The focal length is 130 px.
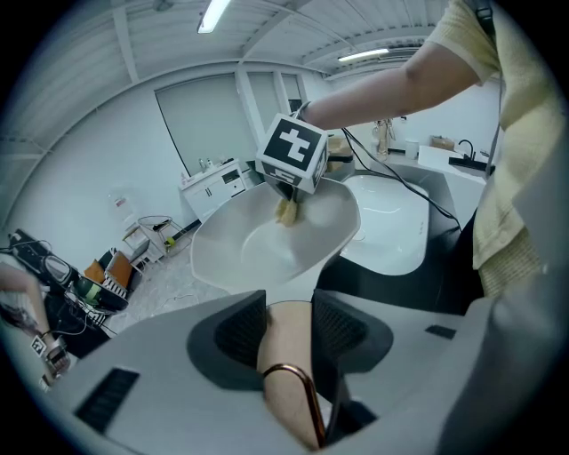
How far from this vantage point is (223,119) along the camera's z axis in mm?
2087

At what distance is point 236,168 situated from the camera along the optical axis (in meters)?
2.087

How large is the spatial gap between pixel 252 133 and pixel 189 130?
51.60 inches

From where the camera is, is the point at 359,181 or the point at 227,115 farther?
the point at 227,115

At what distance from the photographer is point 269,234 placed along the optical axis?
0.303m

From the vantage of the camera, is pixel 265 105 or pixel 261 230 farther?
pixel 265 105

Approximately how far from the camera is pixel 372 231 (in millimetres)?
300

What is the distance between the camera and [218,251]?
0.250m

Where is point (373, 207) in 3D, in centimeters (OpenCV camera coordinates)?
(25.8, -5.5, 36.1)

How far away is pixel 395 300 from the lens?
0.156m

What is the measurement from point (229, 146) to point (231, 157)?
241 mm

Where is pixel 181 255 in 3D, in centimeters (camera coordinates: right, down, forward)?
(-160.1, 45.1, 169.7)

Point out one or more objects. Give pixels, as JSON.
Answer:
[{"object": "scrubber", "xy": [286, 210]}]

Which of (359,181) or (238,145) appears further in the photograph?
(238,145)

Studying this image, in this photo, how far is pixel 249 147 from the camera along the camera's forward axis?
266.2 centimetres

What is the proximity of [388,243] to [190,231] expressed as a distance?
9.295 ft

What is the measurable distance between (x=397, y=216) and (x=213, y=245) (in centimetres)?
45.5

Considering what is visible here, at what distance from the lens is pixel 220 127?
2.122 m
